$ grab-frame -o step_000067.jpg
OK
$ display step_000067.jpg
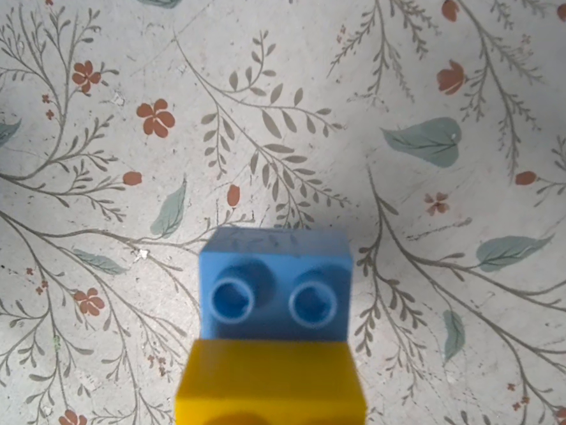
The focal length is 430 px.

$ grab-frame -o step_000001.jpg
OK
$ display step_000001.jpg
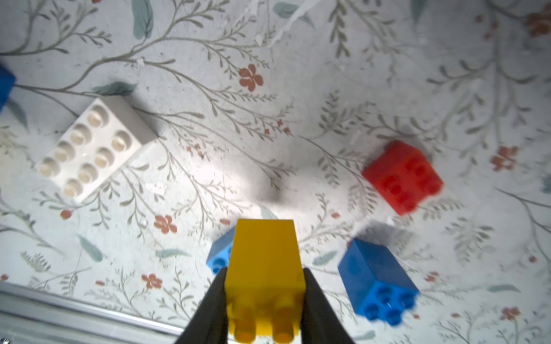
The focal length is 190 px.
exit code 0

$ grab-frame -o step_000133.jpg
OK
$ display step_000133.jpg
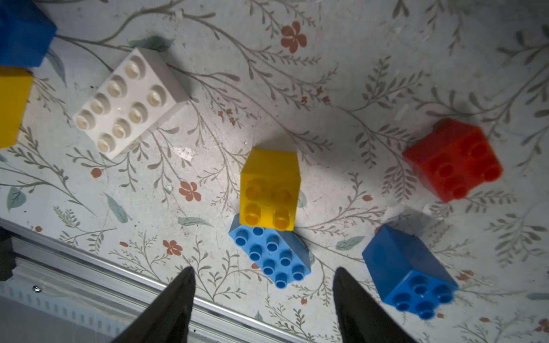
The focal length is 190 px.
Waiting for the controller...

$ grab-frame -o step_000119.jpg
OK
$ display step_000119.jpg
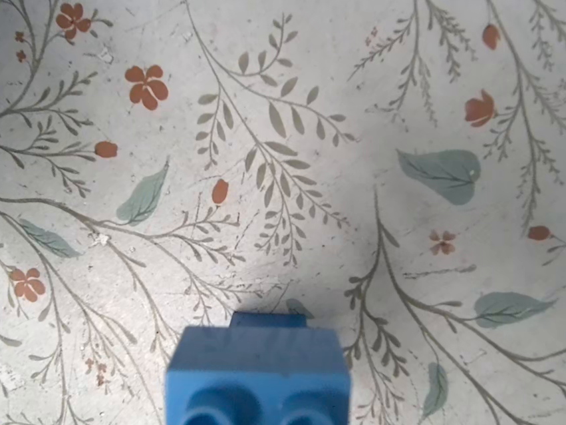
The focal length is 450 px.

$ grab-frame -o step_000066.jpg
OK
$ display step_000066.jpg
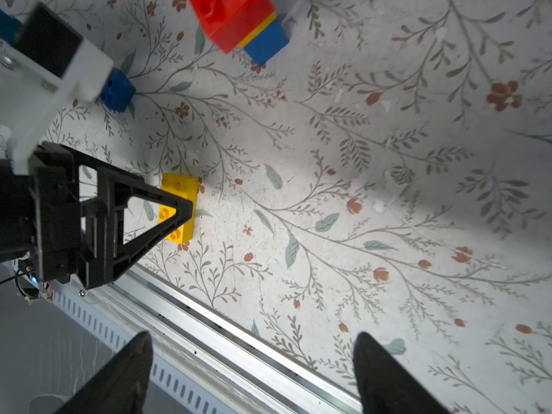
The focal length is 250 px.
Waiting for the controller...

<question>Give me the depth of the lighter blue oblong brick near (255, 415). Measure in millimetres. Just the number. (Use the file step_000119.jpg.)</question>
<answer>66</answer>
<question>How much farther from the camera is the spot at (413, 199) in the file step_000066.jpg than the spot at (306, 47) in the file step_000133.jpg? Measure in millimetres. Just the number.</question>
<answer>93</answer>
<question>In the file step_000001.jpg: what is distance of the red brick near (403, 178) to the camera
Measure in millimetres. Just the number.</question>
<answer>119</answer>
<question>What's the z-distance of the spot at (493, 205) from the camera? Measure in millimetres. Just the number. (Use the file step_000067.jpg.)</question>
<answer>195</answer>
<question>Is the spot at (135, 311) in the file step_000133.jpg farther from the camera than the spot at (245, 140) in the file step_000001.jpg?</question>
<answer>yes</answer>
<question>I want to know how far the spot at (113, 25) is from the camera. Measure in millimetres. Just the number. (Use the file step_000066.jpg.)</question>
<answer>259</answer>
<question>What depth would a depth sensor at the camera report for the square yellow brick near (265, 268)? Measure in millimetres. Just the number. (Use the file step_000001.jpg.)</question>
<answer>81</answer>
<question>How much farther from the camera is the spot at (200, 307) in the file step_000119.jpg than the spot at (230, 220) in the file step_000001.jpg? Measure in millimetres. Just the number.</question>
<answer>38</answer>
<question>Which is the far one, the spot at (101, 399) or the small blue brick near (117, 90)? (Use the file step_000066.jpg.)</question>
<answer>small blue brick near (117, 90)</answer>
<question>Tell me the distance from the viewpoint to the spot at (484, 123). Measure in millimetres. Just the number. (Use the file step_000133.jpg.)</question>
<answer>115</answer>
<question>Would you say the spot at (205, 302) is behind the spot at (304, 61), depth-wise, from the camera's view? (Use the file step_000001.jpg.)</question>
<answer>no</answer>
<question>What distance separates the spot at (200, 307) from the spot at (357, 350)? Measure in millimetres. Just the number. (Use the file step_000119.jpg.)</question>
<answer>70</answer>
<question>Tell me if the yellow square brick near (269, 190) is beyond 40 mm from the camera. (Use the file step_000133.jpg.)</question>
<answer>yes</answer>
